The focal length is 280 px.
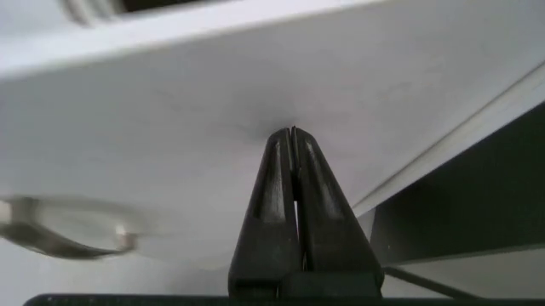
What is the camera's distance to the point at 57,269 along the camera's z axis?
2.499 feet

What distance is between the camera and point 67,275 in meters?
0.76
